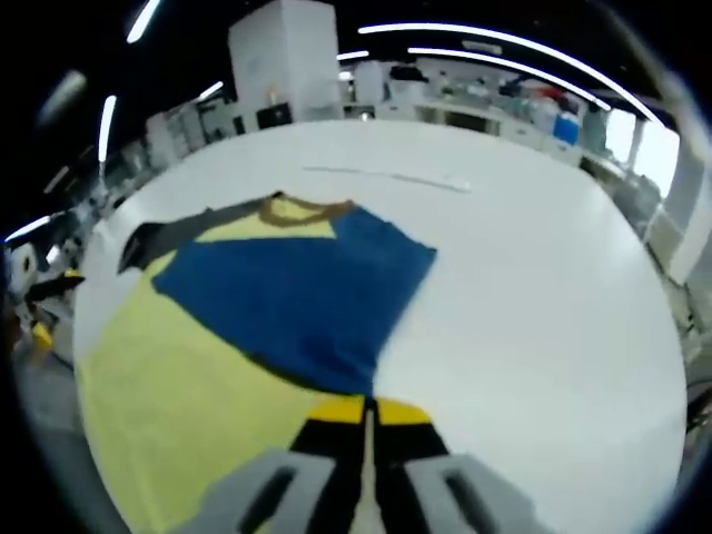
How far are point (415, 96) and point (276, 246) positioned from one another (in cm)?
238.5

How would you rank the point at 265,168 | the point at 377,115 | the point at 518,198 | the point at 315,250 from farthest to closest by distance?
the point at 377,115, the point at 265,168, the point at 518,198, the point at 315,250

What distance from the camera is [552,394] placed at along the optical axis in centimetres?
11.2

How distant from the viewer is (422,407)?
123 mm

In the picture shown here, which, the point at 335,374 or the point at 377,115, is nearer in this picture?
the point at 335,374

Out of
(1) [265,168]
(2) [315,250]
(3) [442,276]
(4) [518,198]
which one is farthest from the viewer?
(1) [265,168]

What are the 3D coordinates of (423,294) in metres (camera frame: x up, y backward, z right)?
(-0.004, -0.180, 0.046)

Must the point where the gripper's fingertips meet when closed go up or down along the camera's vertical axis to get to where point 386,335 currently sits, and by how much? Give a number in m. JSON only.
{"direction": "up", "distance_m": 0.025}

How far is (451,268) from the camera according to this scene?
19.6 cm

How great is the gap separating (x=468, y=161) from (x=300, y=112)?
101.65 inches

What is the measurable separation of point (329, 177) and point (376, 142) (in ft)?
0.808

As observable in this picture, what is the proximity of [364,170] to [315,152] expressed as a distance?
20.2 cm

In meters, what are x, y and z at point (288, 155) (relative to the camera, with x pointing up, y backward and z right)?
(0.337, -0.495, -0.192)

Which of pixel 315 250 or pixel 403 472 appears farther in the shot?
pixel 315 250

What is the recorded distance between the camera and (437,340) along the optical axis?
0.152 metres

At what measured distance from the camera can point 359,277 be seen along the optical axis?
0.607 feet

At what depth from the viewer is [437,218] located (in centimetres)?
25.1

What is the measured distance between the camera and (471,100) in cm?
251.8

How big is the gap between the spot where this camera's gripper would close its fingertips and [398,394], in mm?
12

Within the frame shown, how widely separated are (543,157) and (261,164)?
855 mm

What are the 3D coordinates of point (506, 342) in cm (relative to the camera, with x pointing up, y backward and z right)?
(-3.8, -14.5, 10.3)

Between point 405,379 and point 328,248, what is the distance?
5.33 inches

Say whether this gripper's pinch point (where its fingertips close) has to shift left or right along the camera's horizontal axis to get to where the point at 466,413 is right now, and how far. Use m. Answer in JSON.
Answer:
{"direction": "right", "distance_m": 0.049}

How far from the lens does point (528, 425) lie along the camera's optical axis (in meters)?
0.103

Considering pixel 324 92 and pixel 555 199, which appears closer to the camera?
pixel 555 199

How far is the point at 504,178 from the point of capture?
0.341m

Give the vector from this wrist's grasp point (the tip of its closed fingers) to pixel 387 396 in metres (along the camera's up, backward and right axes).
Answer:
(-0.009, -0.002, 0.002)
